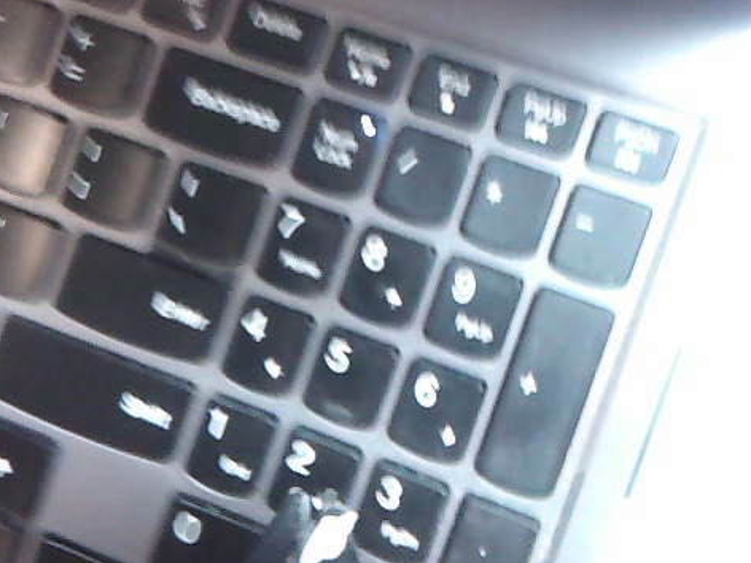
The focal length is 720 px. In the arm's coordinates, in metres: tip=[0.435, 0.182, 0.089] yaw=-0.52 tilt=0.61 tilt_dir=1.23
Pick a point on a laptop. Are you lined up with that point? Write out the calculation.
Laptop: pixel (279, 155)
Spot straight below the gripper: (346, 437)
Error right in the picture ≈ -0.012 m
Error up in the picture ≈ 0.049 m
Picture right, in the arm's axes = (cos(yaw), sin(yaw)) = (cos(-0.52), sin(-0.52)) = (0.868, -0.497)
Picture up, in the arm's axes = (-sin(yaw), cos(yaw)) = (0.497, 0.868)
Move = error right * picture right + error up * picture up = -0.012 * (0.868, -0.497) + 0.049 * (0.497, 0.868) = (0.014, 0.048) m
Target = tip + move = (0.435, 0.182) + (0.014, 0.048) = (0.449, 0.230) m
Distance to move = sqrt(0.014^2 + 0.048^2) = 0.050 m
Lined up (within 0.02 m)? 0.050 >= 0.02, so no
